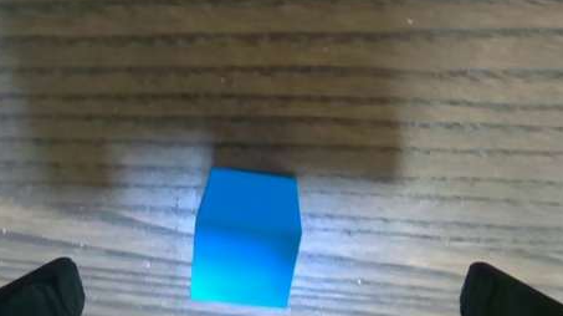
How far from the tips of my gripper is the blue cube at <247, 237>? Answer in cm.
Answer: 1.2cm.
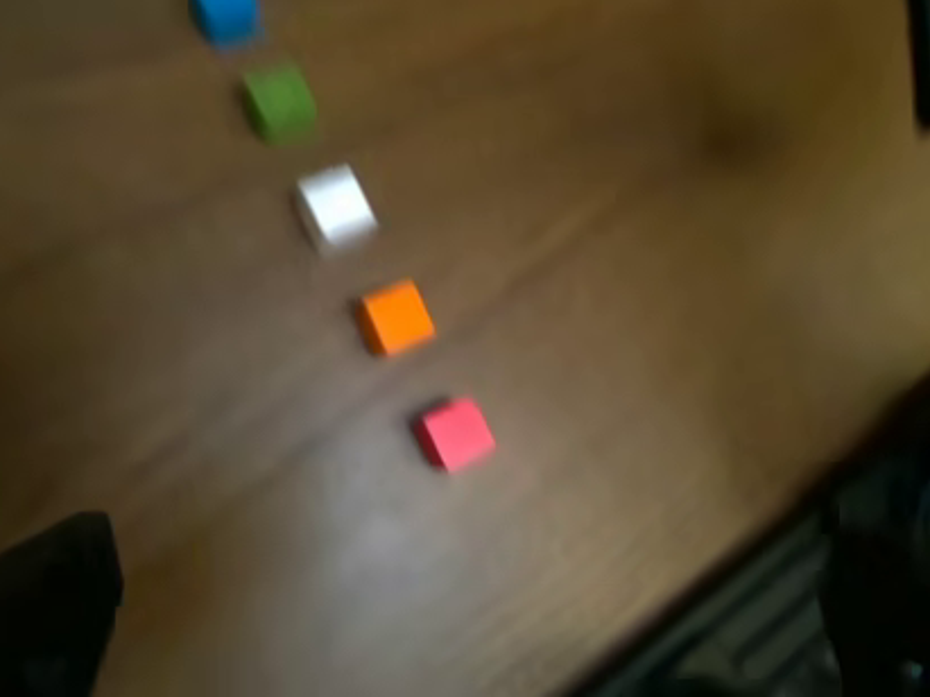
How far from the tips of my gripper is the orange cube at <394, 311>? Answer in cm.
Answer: 25.1cm.
